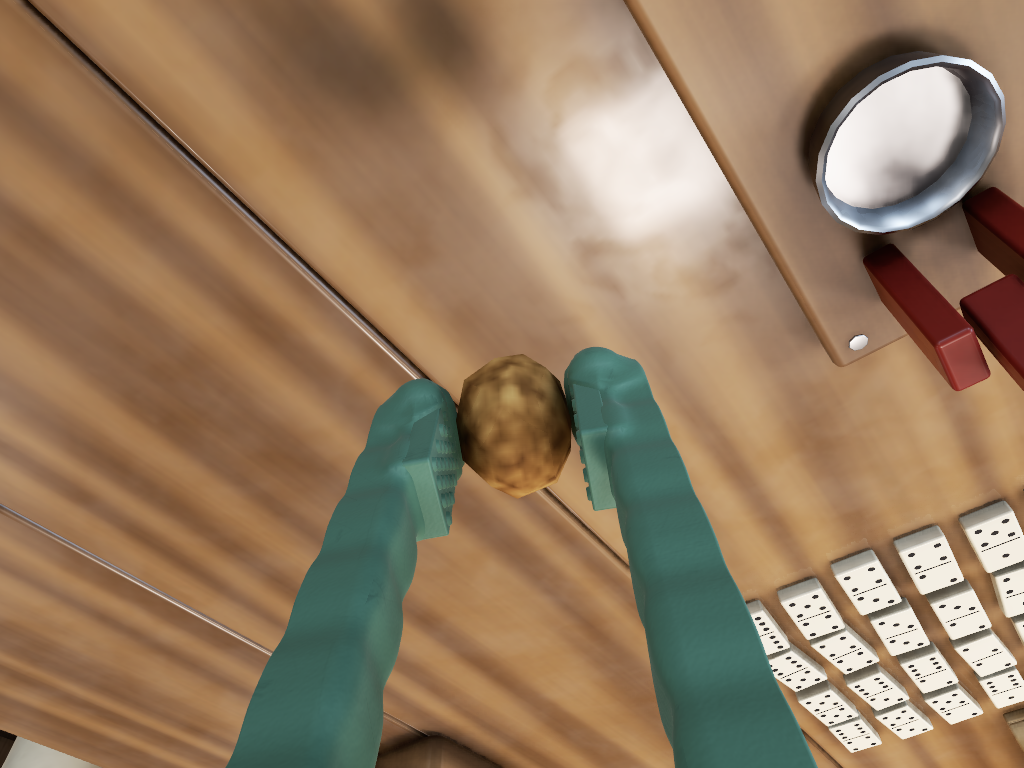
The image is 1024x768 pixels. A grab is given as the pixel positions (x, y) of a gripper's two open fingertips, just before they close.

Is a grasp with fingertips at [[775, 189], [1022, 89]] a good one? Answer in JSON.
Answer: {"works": true}

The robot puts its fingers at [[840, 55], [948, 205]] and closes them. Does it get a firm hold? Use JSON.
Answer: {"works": false, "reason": "blocked"}

